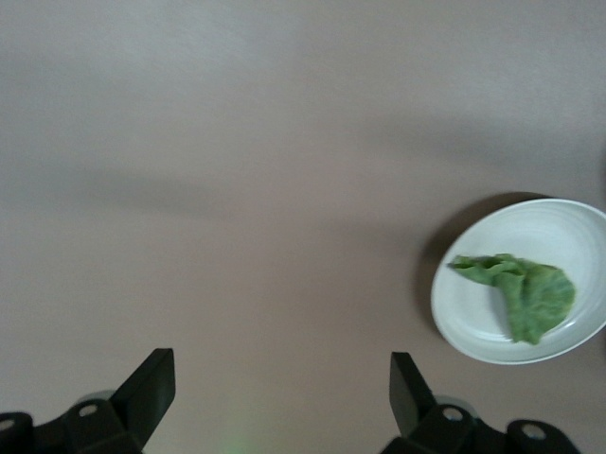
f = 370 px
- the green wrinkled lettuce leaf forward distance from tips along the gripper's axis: 22 cm
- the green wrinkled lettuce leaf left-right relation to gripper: right
